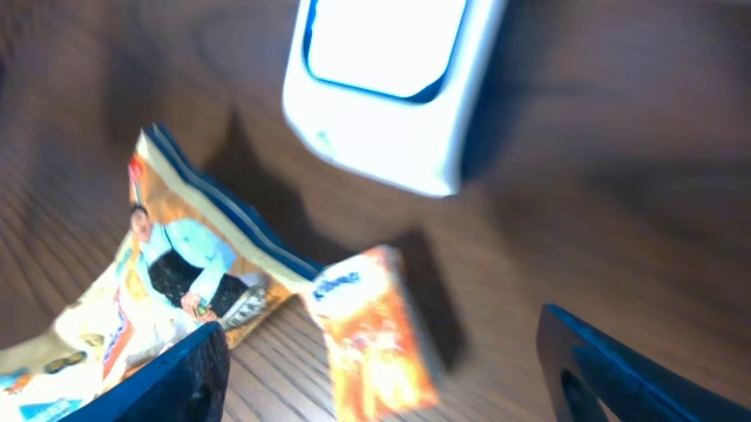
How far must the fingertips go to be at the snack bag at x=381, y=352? Something like 79 mm.
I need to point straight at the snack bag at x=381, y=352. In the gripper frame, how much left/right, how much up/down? You'd move 4 mm right and 56 mm down.
